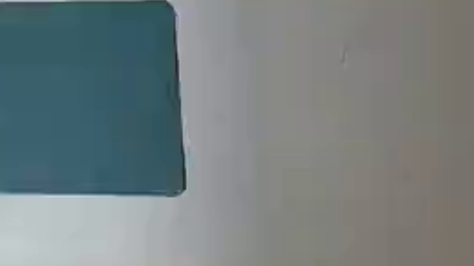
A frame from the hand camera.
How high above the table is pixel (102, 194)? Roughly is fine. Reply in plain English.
Pixel (102, 194) is 0cm above the table.
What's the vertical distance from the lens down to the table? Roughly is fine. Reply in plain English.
The lens's height over the table is 54cm.
